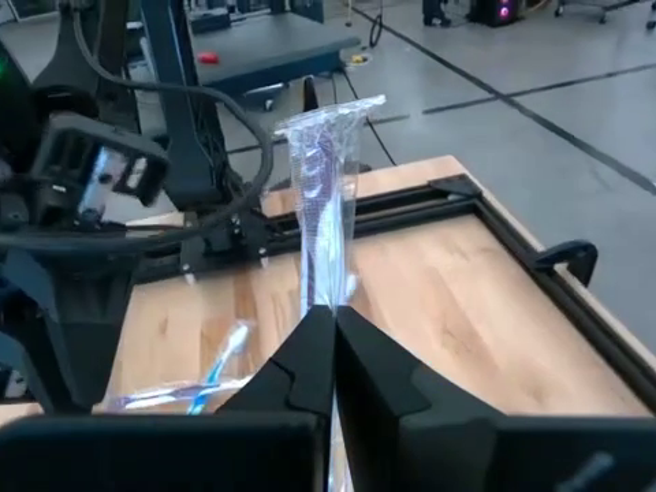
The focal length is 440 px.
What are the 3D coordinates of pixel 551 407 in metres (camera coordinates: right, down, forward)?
(0.201, 0.147, 0.416)

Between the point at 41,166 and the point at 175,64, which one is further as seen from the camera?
the point at 175,64

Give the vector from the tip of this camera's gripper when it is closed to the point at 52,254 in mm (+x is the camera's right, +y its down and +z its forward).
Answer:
(-123, -15, 76)

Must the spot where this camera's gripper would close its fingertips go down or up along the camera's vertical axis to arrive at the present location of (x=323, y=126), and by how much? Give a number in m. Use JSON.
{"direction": "up", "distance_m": 0.053}

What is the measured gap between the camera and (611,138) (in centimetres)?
258.2

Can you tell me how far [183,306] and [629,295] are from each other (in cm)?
169.0

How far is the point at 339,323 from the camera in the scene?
9.4 cm

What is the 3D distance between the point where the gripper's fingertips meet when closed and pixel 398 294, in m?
0.448

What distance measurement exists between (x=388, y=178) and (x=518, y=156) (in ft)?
6.710

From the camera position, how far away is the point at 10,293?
0.680 ft

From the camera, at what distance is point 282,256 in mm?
627

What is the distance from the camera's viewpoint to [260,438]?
1.35 inches

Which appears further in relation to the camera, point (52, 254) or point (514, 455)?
point (52, 254)

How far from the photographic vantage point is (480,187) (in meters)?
0.701

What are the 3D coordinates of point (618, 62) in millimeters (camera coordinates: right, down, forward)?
(2128, -1354, 3436)

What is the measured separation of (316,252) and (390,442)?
0.067 metres

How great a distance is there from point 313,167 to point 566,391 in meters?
0.408

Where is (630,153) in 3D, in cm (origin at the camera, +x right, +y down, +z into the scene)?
(157.0, -48.1, 243.5)

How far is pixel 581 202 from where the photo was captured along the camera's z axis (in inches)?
84.21

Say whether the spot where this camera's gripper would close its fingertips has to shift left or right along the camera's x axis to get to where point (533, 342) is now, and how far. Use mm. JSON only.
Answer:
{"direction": "right", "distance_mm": 210}

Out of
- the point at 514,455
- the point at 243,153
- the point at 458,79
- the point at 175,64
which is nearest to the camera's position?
the point at 514,455

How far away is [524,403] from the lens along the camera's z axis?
422 mm

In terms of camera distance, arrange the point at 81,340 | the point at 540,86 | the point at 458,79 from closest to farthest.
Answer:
the point at 81,340 → the point at 540,86 → the point at 458,79

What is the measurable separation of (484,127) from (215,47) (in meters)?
2.184

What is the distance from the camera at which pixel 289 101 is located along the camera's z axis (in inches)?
135.93

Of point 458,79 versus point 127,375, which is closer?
point 127,375

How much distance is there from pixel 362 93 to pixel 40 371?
359.8 centimetres
